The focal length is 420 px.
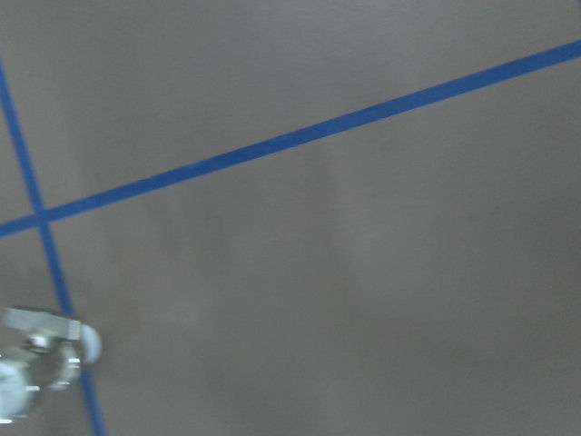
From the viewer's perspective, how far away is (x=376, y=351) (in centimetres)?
29.0

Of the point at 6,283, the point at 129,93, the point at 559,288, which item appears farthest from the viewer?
the point at 6,283

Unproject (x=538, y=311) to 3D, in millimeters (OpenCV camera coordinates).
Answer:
(163, 62, 274)

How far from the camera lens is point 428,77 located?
0.273 meters

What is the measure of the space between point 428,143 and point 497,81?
0.188ft

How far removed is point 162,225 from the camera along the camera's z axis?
304 mm

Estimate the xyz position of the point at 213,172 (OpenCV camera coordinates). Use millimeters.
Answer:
(-55, -32, 296)

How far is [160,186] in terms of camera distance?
0.992 feet

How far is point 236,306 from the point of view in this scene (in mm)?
301

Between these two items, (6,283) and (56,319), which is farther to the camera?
(6,283)

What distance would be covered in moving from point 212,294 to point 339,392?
0.372ft

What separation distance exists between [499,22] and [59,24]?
0.996ft

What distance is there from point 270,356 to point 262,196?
0.115 metres

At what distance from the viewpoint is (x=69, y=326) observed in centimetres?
27.2

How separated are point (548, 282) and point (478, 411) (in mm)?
99

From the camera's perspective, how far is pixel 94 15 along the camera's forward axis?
0.299 m

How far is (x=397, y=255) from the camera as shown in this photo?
28.4cm

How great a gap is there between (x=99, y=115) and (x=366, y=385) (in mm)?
272

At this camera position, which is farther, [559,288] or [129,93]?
[129,93]

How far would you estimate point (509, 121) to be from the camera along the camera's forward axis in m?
0.268

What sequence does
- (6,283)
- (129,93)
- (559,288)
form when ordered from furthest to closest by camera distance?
(6,283) > (129,93) > (559,288)

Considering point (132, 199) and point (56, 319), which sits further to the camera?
point (132, 199)

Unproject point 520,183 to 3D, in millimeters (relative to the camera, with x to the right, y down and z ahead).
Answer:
(148, -21, 270)
